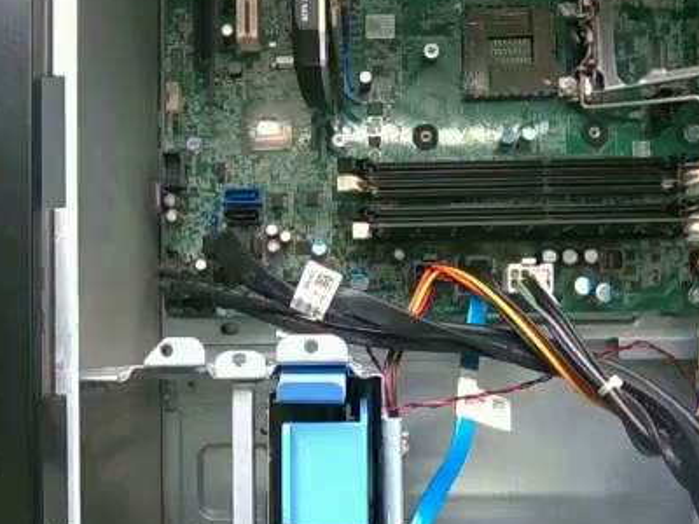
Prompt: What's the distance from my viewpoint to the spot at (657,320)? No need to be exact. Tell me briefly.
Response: Approximately 32 cm.

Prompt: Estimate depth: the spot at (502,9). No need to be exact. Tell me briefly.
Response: Approximately 32 cm.

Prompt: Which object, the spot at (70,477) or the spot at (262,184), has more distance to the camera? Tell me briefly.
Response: It would be the spot at (262,184).

